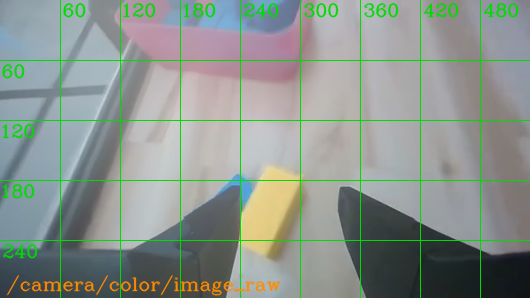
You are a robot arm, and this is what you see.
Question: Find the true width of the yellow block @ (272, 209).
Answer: about 3.9 cm

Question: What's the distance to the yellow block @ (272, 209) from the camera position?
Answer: about 18.9 cm

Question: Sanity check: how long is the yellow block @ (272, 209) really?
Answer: about 6.3 cm

